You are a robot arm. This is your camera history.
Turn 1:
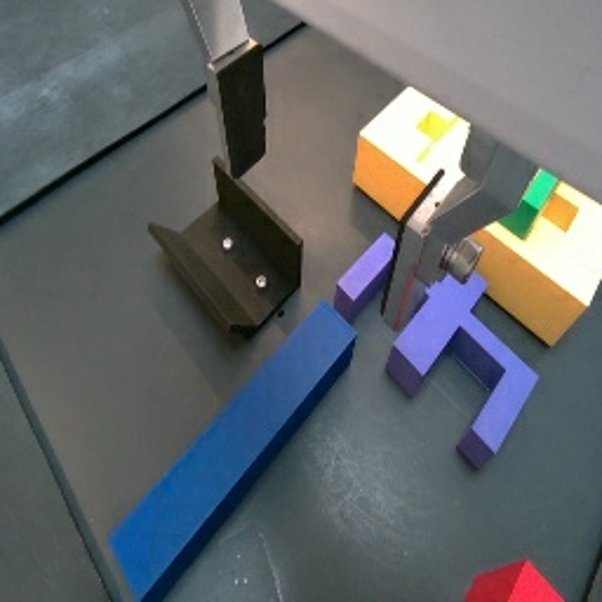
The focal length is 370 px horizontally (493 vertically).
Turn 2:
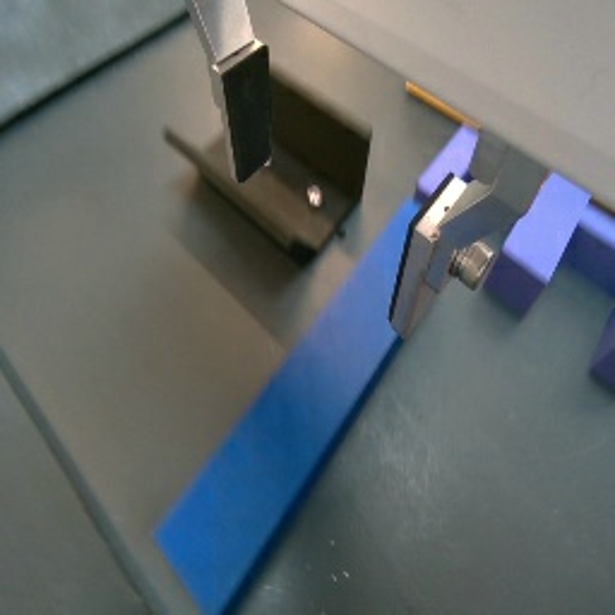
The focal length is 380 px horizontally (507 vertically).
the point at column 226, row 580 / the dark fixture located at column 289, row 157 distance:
0.229 m.
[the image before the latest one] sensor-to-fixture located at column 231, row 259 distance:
0.361 m.
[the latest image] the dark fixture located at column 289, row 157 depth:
0.299 m.
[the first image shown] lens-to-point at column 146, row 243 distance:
0.379 m.
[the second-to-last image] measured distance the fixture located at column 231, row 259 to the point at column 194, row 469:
0.163 m.
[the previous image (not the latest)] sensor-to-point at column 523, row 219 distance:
0.305 m.
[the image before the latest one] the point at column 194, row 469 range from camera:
0.246 m.
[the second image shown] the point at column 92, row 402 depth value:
0.216 m.
